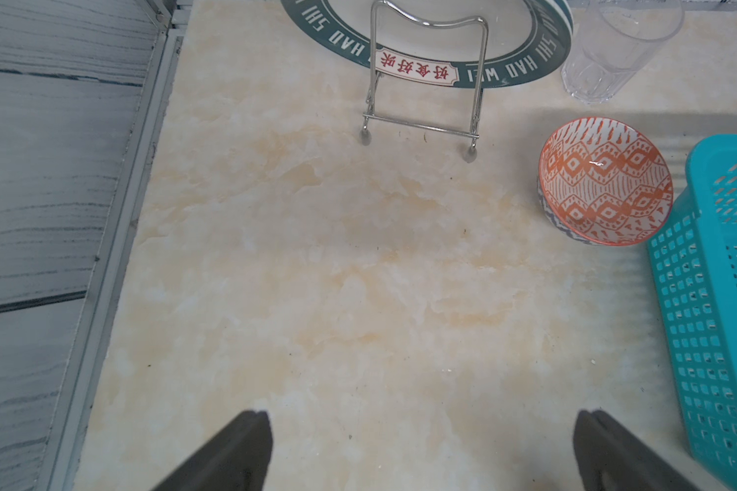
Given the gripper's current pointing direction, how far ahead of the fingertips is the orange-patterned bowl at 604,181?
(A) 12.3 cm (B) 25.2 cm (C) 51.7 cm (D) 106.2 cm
(B) 25.2 cm
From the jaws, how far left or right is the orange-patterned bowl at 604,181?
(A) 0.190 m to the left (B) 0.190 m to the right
(B) 0.190 m to the right
